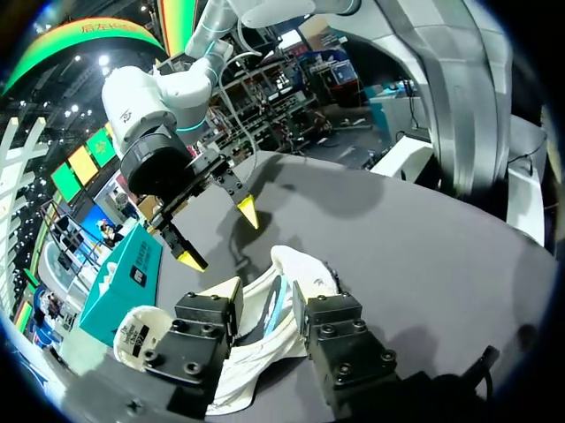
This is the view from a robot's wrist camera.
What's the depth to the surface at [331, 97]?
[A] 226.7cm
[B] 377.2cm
B
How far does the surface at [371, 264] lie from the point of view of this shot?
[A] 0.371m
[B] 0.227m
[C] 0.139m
B
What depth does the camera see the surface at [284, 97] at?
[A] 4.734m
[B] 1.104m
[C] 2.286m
C
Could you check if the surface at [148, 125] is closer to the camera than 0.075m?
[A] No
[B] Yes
A
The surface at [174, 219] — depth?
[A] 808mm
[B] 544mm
A
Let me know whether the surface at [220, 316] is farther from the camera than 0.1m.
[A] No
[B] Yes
A
